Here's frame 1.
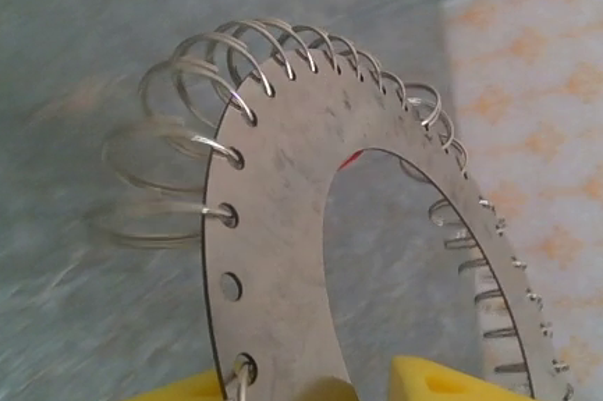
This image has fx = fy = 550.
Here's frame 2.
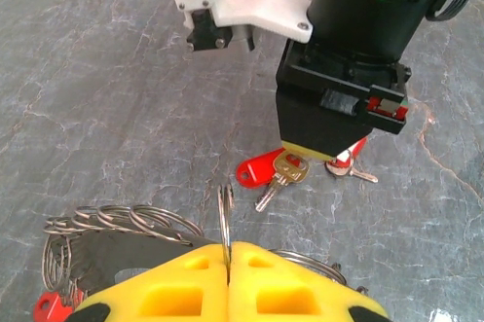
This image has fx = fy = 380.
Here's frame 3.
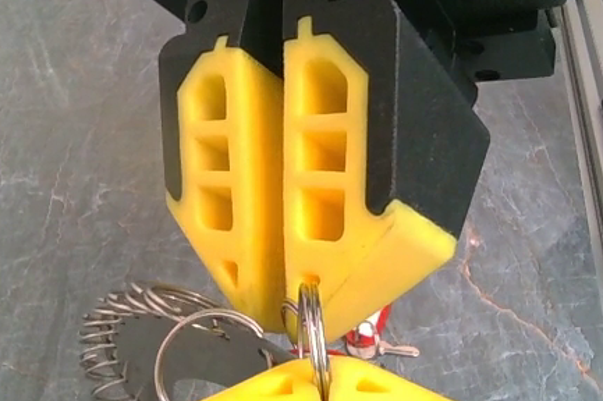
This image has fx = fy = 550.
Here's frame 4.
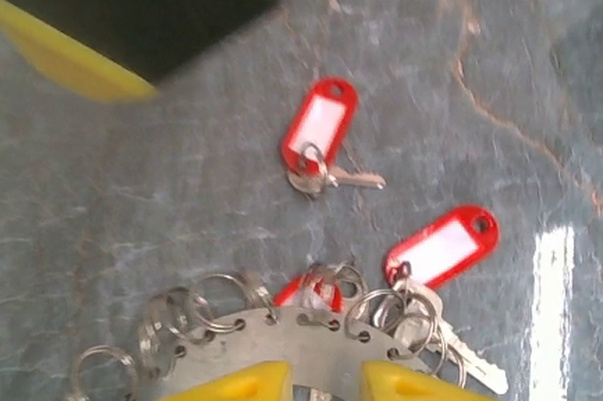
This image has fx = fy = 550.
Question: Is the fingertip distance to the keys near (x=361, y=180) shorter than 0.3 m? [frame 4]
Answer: Yes

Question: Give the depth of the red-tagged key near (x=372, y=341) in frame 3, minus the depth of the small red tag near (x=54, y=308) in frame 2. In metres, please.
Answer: 0.083

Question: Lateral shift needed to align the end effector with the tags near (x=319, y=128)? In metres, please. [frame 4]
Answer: 0.003 to the left

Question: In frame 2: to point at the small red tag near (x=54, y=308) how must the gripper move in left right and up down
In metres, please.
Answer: 0.099 to the left, then 0.118 down

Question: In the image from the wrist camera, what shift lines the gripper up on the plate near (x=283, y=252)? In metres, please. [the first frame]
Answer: 0.007 to the left, then 0.022 up

